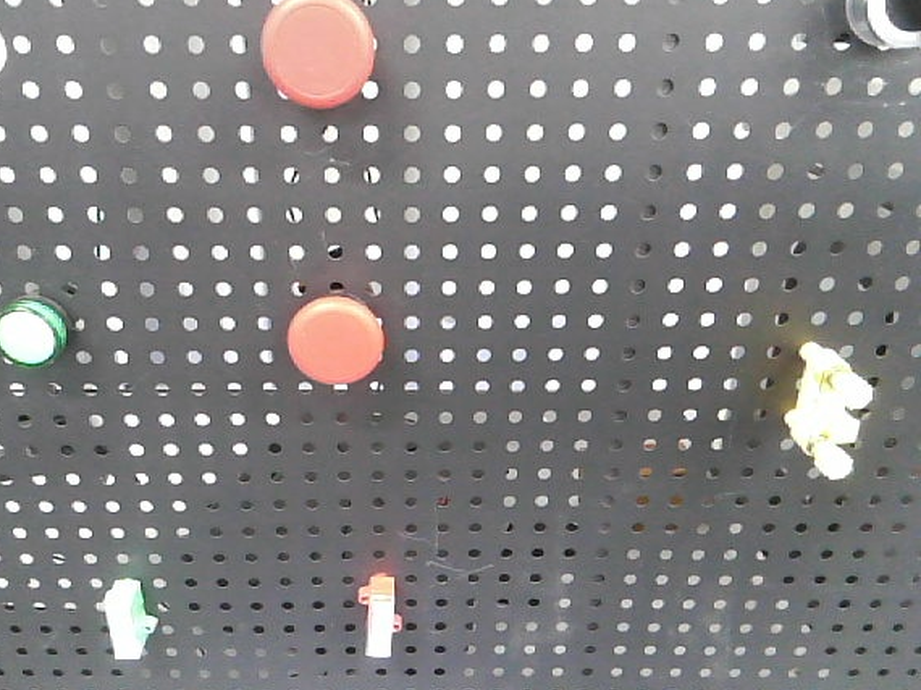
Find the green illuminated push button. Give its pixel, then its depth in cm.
(28, 333), 32.9 cm
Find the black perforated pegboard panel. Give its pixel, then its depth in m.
(275, 382), 0.353 m
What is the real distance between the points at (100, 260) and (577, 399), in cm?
21.3
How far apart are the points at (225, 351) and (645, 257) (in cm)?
18.2
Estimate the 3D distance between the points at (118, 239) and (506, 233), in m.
0.158
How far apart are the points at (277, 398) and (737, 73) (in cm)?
22.8
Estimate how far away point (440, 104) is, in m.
0.302
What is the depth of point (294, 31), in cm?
27.0
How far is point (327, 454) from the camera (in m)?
0.370
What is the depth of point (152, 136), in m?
0.306
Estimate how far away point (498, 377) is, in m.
0.352
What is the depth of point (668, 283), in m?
0.335
